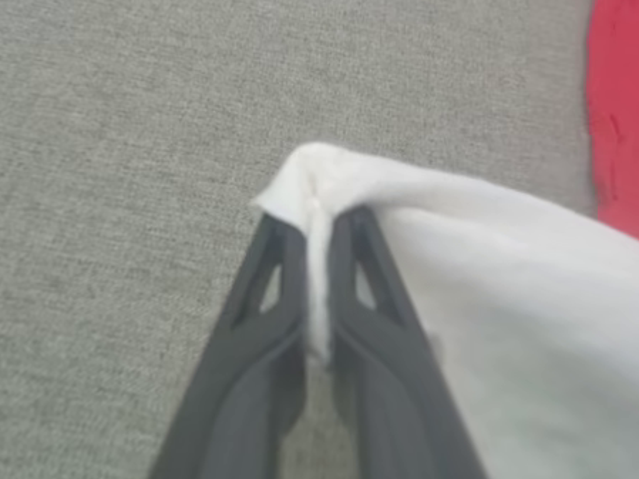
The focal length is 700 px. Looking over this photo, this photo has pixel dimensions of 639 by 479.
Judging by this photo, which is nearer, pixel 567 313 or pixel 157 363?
pixel 567 313

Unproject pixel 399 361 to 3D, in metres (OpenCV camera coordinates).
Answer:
(0.008, 0.013, 0.073)

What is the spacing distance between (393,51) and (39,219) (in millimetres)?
136

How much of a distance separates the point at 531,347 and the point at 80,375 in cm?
9.6

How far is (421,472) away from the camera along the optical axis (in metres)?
0.07

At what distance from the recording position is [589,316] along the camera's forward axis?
0.335 feet

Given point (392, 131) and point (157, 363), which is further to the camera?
point (392, 131)

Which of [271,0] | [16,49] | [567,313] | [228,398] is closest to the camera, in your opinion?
[228,398]

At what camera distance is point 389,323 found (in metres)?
0.08

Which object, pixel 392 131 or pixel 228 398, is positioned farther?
pixel 392 131

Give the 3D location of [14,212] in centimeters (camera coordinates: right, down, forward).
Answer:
(-7.6, -0.7, 17.6)

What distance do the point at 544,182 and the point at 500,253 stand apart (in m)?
0.12

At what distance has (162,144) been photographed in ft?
0.65

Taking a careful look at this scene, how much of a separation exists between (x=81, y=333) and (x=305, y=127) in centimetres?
9.1

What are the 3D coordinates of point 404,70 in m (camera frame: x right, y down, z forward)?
(0.031, -0.060, 0.241)

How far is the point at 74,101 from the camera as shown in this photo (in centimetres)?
20.3

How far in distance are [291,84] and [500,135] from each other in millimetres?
71

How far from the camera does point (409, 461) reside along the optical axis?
2.59 inches

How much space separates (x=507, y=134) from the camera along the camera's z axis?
226mm

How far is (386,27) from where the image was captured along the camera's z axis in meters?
0.26

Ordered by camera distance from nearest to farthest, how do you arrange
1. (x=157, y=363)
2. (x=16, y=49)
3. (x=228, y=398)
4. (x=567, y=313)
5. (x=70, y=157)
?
(x=228, y=398), (x=567, y=313), (x=157, y=363), (x=70, y=157), (x=16, y=49)

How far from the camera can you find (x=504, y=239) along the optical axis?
0.337ft

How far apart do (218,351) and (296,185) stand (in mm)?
30
